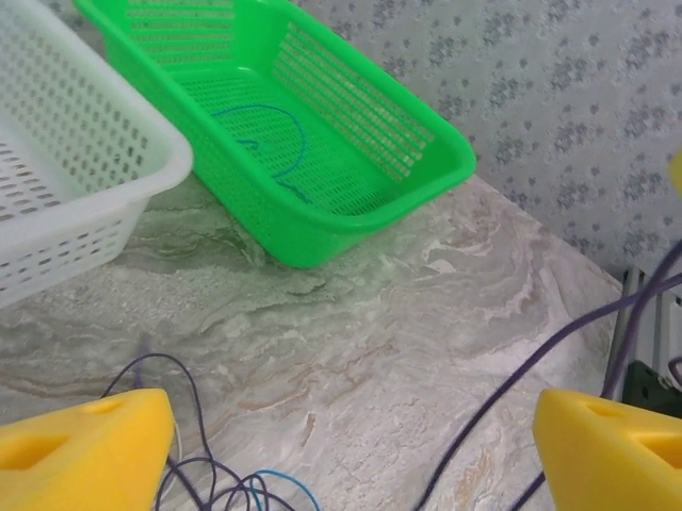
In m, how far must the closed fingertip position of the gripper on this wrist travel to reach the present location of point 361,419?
0.23

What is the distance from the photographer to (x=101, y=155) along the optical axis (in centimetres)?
30.1

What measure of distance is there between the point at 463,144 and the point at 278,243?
23.1 cm

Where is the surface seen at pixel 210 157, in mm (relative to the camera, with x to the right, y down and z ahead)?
(-110, -81, 339)

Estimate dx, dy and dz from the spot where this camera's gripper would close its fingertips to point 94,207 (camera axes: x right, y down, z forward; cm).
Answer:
(-12.9, -6.0, 11.7)

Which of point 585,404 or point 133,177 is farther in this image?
point 133,177

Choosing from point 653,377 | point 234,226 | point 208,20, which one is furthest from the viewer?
point 208,20

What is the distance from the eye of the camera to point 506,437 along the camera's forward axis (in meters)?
0.34

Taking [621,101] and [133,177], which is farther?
[621,101]

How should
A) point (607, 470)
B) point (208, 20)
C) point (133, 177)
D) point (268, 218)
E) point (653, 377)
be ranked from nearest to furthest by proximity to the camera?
point (607, 470)
point (133, 177)
point (268, 218)
point (653, 377)
point (208, 20)

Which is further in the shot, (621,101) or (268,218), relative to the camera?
(621,101)

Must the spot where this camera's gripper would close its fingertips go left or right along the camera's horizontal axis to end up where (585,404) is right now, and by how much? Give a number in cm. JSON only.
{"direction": "right", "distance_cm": 4.6}

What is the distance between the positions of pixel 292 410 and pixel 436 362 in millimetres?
138

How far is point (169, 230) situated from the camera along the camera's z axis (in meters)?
0.35

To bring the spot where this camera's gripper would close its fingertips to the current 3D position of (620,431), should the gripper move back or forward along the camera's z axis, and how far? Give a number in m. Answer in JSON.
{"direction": "back", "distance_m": 0.023}

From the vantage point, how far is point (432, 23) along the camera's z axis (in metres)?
0.63

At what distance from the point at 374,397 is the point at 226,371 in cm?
11.2

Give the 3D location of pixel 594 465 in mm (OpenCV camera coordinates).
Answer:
(43, 37, 72)

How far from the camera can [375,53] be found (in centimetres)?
70.2

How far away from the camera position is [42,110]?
12.67 inches

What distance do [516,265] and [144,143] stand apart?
41.9 cm

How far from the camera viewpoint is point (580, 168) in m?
0.60

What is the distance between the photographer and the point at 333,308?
360mm

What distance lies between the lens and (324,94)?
523 millimetres

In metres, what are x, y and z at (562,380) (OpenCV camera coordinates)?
(0.210, 0.121, 0.404)

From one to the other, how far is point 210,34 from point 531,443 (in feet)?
1.81

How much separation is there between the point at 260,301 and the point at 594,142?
52.0cm
